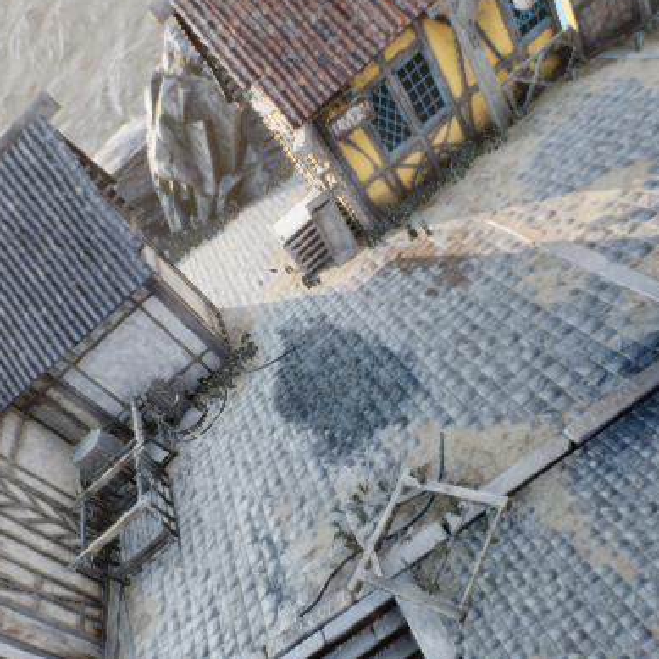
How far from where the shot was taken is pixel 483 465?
6.86 meters

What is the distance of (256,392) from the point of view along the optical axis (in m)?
11.1

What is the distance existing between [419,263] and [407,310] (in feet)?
4.22

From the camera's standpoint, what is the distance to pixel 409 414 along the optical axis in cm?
821

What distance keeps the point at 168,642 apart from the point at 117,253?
697 centimetres

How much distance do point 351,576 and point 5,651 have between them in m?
5.50

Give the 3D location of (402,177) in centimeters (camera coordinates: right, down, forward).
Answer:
(151, -316, 1246)

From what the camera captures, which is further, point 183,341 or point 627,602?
point 183,341

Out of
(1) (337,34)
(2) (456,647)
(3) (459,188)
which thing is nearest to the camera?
(2) (456,647)

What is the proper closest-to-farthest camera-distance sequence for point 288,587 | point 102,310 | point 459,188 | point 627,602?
1. point 627,602
2. point 288,587
3. point 102,310
4. point 459,188

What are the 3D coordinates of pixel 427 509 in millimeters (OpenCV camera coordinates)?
(1257, 2344, 6832)

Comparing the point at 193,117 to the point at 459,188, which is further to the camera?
the point at 193,117

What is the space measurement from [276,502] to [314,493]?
744 millimetres

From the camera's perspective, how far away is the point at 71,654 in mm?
7724

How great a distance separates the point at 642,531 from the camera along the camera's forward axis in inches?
211

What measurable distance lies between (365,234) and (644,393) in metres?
7.36

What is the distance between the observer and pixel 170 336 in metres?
11.8

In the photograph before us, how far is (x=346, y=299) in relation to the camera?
455 inches

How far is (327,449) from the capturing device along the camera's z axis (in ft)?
28.4

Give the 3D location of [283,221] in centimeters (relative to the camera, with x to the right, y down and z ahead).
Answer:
(-123, -267, 1446)

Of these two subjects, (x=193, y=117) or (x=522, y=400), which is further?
(x=193, y=117)

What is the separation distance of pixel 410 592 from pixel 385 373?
3956 millimetres

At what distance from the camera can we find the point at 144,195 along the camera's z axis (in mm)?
22719
